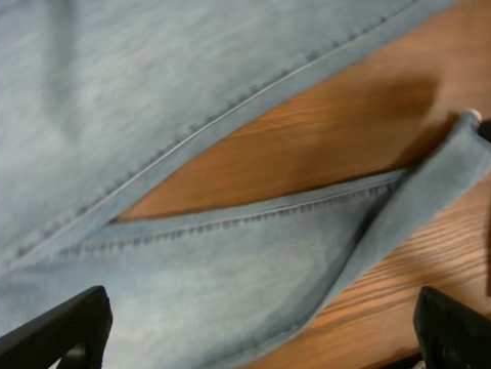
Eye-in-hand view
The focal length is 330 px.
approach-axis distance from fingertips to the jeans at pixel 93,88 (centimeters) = 25
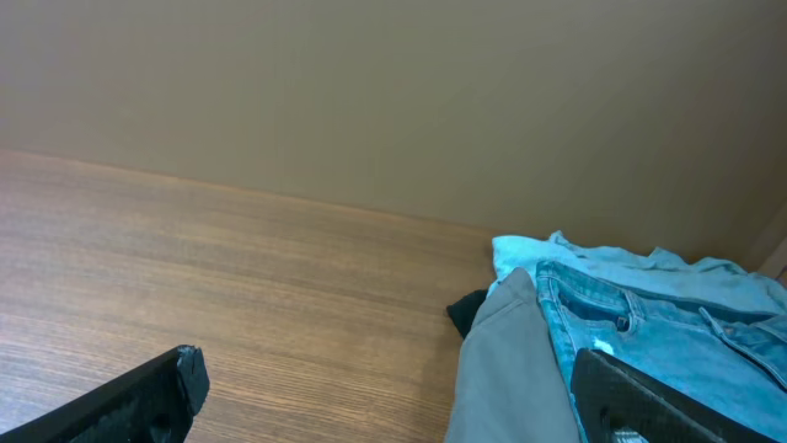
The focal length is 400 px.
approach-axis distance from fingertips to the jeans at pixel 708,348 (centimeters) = 23
